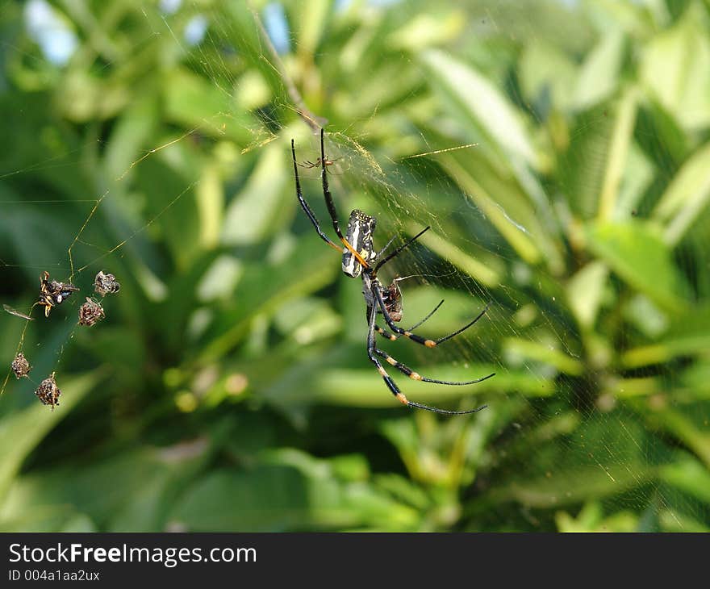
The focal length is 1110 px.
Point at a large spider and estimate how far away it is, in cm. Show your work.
Pixel: (373, 289)
Edge pixels: (291, 141), (446, 412)
Size in the image = √((446 − 291)² + (412 − 141)²) = 312 px
Physical size ≈ 11.8 cm
Distance from the camera = focal length × physical size ÷ size in the image = 1110 × 11.8 ÷ 312 = 42.0 cm
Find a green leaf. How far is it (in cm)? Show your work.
Pixel: (481, 103)
Edge pixels: (427, 50), (537, 160)
Size in the image = √((537 − 427)² + (160 − 50)²) = 156 px
Physical size ≈ 8.3 cm
Distance from the camera = focal length × physical size ÷ size in the image = 1110 × 8.3 ÷ 156 = 59.1 cm
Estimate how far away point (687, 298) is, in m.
0.571
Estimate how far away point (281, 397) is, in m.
0.555
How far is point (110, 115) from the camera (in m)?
0.736
